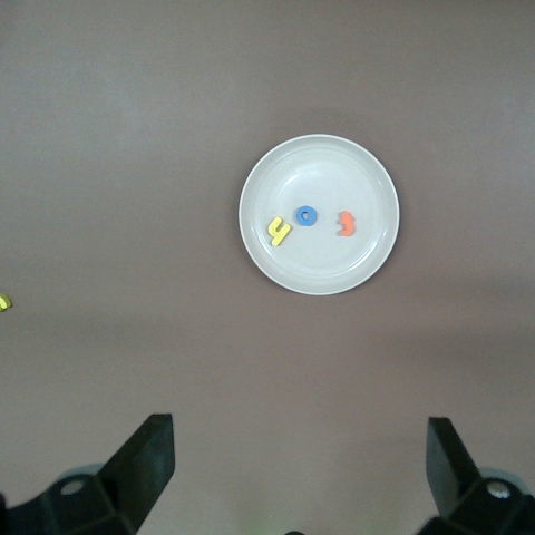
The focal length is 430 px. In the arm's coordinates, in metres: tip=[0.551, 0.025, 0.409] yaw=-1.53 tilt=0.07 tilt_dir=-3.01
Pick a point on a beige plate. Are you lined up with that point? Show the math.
Beige plate: pixel (320, 272)
Where the gripper would land: (319, 258)
Gap right in the picture ~ 0.000 m
Gap up in the picture ~ -0.019 m
Picture right, in the arm's axes = (cos(yaw), sin(yaw)) = (cos(-1.53), sin(-1.53)) = (0.041, -0.999)
Picture up, in the arm's axes = (-sin(yaw), cos(yaw)) = (0.999, 0.041)
Move = gap right * picture right + gap up * picture up = 0.000 * (0.041, -0.999) + (-0.019) * (0.999, 0.041) = (-0.019, -0.001) m
Target = tip + move = (0.551, 0.025) + (-0.019, -0.001) = (0.532, 0.024) m
Distance to move = sqrt((-0.019)**2 + (-0.001)**2) = 0.019 m
Lined up (within 0.02 m)? 0.019 < 0.02, so yes
